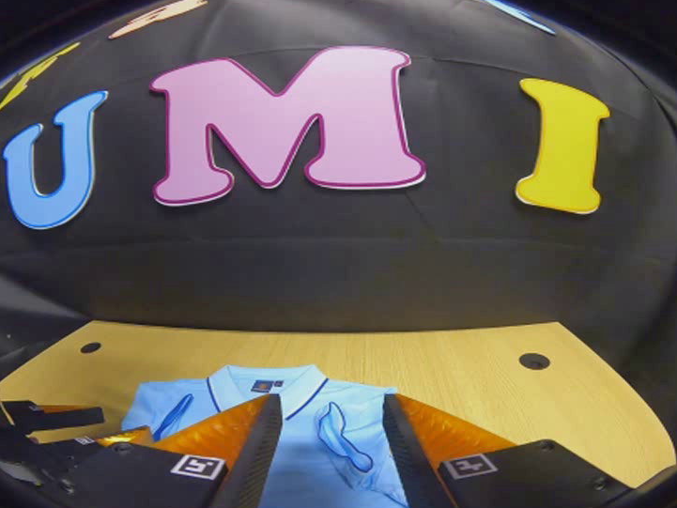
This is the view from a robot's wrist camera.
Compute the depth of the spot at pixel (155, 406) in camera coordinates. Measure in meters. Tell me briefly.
0.288m from the camera.
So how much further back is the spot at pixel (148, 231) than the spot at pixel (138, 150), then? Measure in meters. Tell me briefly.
Close to 0.082m.
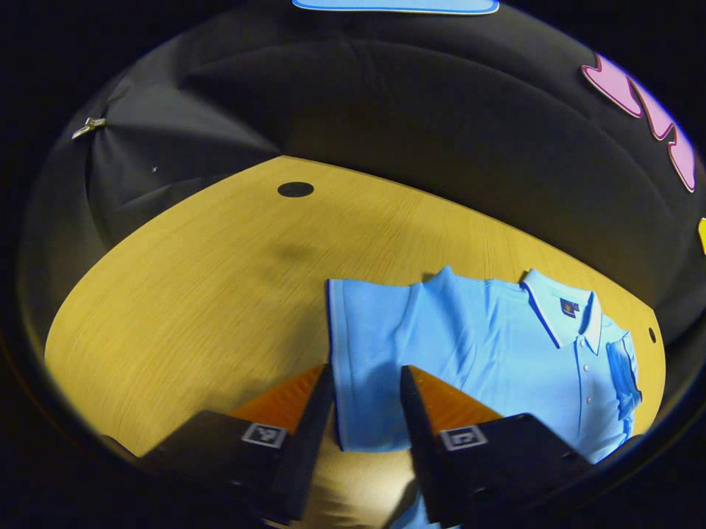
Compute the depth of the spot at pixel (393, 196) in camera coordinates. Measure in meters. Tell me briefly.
0.349m from the camera.
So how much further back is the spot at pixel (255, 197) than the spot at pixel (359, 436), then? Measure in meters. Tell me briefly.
Close to 0.189m.
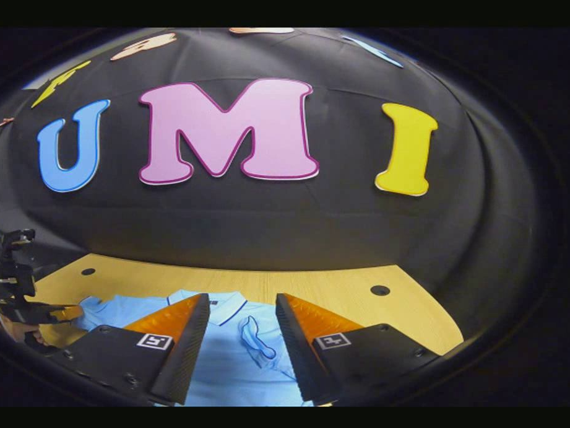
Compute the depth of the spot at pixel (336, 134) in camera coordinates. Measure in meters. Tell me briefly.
0.326m from the camera.
